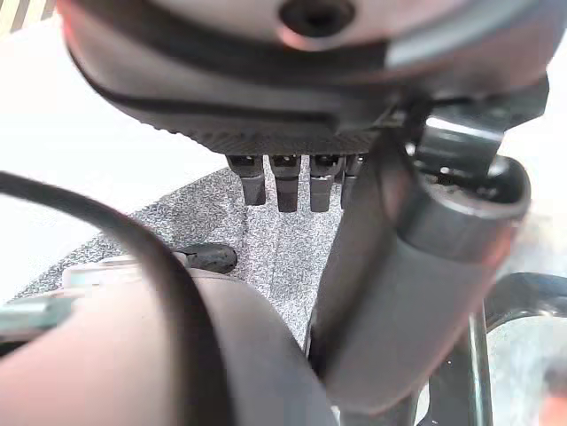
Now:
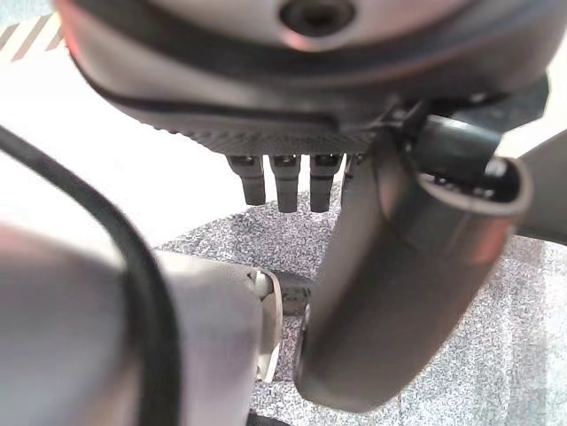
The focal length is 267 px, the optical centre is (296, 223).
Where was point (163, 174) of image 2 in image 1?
[71, 176]
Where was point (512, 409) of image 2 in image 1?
hidden
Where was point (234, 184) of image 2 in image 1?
[143, 176]
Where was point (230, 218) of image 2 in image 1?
[146, 207]
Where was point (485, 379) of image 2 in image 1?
hidden
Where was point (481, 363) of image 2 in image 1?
hidden
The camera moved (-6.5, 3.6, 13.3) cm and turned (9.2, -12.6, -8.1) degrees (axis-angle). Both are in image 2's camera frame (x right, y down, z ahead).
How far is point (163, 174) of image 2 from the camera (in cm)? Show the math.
Match in image 1: (71, 176)
Lens distortion: small
With the camera's turn undone = (71, 176) rotated by (-9.2, 12.6, 8.1) degrees = (164, 200)
Shift in y = 200 - 174 = 26 px
Pixels from centre = 200 - 223 = -23 px
Depth = (focal length * move down - pixels from centre * move ahead) / shift = (267 * 3.6 - (-23) * 13.3) / 26 = (961.2 - (-305.9)) / 26 = 1267.1 / 26 = 48.7 cm
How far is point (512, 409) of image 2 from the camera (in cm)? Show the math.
Match in image 1: hidden, so can't triangulate
Depth ≈ 49.5 cm
